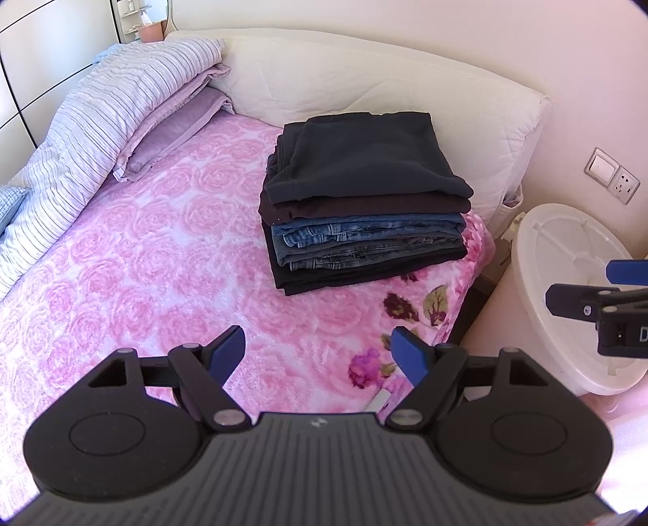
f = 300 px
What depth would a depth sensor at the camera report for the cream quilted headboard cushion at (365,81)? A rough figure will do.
60 cm

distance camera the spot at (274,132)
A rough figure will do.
80 cm

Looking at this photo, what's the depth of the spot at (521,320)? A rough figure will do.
51 cm

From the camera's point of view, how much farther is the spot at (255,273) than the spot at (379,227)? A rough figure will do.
10 cm

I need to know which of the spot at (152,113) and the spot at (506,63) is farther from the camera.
the spot at (152,113)

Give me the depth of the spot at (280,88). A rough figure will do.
70 cm

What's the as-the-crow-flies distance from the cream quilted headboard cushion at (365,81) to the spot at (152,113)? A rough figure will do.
53 cm

